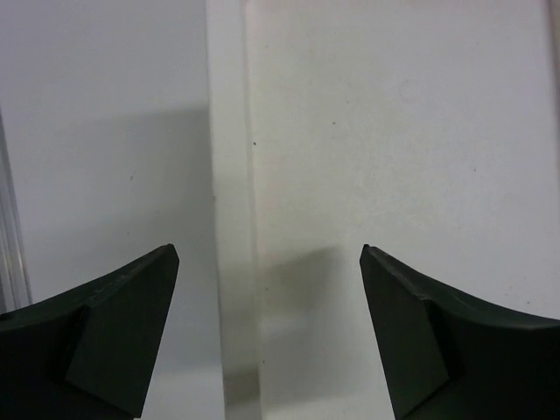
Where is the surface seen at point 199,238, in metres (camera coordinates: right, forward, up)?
(-0.098, 0.398, -0.033)

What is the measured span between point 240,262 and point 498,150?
144mm

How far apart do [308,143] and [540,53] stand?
13.2cm

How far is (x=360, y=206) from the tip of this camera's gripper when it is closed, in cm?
5.4

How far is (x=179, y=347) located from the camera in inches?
15.52

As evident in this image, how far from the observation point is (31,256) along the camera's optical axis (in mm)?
390

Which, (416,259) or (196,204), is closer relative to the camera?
(416,259)

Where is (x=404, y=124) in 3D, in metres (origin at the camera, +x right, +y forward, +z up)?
(0.061, 0.173, 0.043)

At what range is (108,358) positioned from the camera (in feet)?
0.299

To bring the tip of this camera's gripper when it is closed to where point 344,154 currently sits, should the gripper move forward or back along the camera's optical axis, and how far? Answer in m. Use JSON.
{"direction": "forward", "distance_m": 0.021}

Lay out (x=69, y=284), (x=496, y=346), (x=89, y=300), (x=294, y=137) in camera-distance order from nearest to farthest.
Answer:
1. (x=496, y=346)
2. (x=89, y=300)
3. (x=294, y=137)
4. (x=69, y=284)

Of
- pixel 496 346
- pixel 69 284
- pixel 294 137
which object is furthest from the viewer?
pixel 69 284

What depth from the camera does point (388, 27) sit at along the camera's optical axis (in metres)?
0.173

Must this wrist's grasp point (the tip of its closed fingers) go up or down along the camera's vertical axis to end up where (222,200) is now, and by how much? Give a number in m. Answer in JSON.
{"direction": "up", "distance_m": 0.022}

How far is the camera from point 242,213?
0.442 ft

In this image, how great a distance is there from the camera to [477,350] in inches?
2.42

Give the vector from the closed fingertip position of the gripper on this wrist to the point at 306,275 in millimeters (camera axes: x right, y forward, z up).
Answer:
(18, 20, -13)

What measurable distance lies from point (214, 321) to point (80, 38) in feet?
1.194

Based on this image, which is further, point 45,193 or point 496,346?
point 45,193

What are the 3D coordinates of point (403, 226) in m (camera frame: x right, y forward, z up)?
(0.061, 0.172, -0.008)

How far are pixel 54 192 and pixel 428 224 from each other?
40.3cm

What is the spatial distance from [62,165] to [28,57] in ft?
0.430

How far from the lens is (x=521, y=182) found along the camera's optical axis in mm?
176

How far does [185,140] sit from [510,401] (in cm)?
39.1

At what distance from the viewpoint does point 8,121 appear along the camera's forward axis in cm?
39.1

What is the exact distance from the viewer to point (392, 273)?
0.352ft
